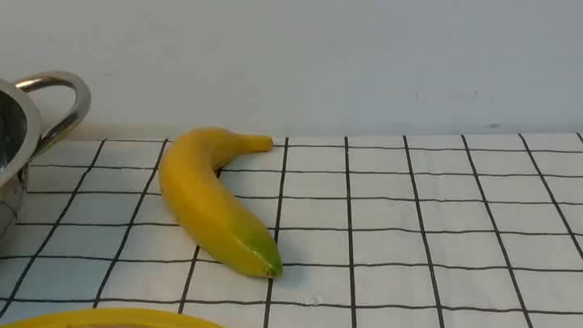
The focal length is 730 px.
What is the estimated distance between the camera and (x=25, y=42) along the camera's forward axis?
1.869ft

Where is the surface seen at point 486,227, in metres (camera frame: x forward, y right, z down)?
(0.479, 0.129, 0.042)

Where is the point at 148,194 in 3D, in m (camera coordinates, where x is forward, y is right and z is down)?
(0.518, -0.101, 0.022)

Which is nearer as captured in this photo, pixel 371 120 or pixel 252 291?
pixel 252 291

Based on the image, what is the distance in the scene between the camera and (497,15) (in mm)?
561

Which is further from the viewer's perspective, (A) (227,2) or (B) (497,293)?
(A) (227,2)

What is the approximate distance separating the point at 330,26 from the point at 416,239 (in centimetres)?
18.9

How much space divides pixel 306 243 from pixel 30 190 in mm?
205

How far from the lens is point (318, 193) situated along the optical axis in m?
0.520

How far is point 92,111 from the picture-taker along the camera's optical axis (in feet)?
1.957

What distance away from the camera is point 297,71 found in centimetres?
58.2

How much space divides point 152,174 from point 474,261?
24.4 centimetres

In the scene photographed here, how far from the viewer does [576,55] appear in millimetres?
576

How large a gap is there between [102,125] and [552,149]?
0.363m

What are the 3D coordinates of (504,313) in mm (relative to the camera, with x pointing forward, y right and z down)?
(401, 119, 84)

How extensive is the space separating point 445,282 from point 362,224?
78mm

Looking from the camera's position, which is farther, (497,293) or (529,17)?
(529,17)

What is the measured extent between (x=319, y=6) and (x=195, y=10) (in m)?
0.094

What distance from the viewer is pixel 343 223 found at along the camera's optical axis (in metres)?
0.483

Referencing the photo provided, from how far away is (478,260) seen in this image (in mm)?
445

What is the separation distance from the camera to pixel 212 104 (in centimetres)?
59.4
